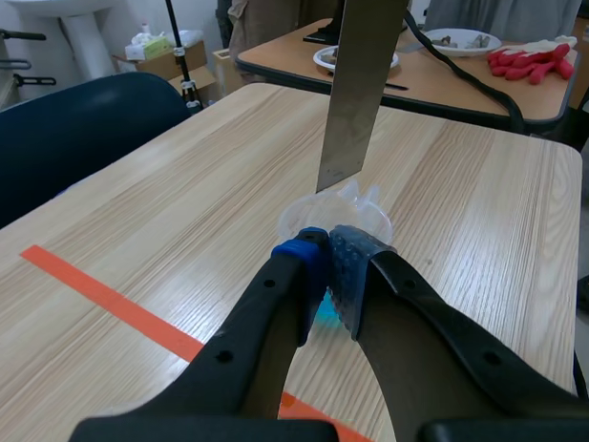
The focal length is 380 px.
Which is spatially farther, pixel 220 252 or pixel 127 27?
pixel 127 27

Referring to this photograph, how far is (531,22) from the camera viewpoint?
121.7 cm

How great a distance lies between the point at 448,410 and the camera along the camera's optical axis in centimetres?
5.9

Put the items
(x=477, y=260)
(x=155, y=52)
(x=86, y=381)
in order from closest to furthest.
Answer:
(x=86, y=381) → (x=477, y=260) → (x=155, y=52)

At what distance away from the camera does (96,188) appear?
0.516 m

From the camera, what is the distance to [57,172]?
1.857 feet

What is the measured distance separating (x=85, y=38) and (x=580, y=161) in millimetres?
2389

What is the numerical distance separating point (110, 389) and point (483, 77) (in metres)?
0.805

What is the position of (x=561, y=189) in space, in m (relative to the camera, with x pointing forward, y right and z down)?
(0.469, 0.339, -0.040)

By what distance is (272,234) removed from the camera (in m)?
0.429

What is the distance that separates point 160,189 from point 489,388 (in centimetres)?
50.6

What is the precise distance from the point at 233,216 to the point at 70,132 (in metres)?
0.323

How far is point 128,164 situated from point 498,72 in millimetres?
713

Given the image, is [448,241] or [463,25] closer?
[448,241]

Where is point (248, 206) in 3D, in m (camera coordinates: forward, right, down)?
(0.470, -0.057, -0.018)

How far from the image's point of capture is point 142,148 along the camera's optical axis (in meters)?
0.596

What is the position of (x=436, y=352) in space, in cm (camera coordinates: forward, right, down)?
(6.1, 2.4, 2.2)

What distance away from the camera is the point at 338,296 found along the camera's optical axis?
0.105 meters

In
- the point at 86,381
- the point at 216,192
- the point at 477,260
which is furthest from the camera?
the point at 216,192

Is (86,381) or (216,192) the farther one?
(216,192)

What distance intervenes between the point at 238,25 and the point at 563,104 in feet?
3.088

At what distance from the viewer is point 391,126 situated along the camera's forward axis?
0.612m

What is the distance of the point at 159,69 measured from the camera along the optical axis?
2036 millimetres
